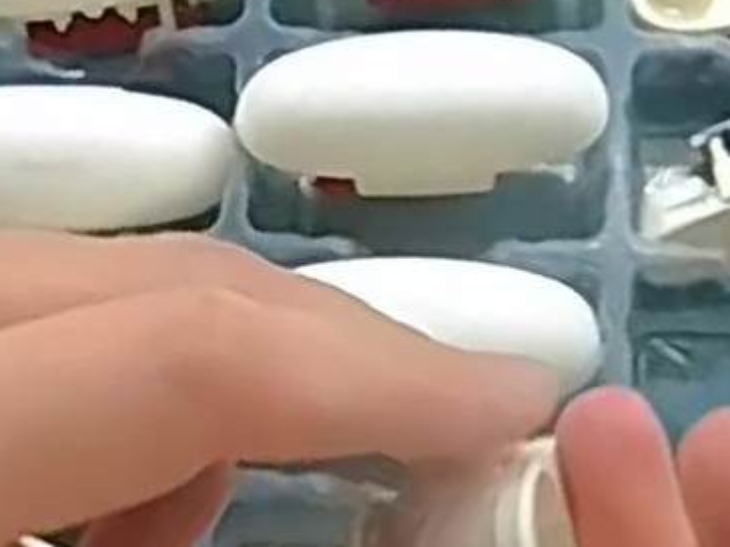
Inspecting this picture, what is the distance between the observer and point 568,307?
10.26 inches

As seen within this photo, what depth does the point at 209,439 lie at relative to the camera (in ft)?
0.435

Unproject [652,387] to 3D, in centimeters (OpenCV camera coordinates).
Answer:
(5.6, 2.2, 28.0)

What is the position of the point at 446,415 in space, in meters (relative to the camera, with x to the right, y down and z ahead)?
(0.008, 0.014, 0.144)

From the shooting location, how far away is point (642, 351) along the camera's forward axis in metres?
0.282

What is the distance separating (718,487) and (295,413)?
4.2cm

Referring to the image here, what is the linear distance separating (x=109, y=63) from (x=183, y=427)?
181 millimetres

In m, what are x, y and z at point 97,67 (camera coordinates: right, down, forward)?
(-0.054, -0.043, 0.300)

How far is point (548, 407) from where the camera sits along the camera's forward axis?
15.1cm

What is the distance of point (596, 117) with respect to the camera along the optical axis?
0.268 meters

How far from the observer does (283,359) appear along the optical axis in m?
0.135

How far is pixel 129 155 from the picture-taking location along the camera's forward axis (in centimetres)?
27.8

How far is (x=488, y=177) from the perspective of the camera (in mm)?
275

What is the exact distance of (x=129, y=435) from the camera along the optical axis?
13.0cm
